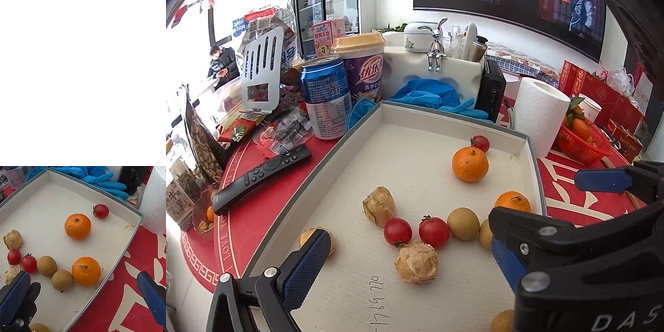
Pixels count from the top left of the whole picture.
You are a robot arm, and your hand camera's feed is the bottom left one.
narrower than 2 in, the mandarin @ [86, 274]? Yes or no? yes
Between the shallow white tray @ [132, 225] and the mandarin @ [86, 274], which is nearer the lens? mandarin
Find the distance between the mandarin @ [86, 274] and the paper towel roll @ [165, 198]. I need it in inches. 5.6
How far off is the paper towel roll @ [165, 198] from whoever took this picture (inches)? 5.6
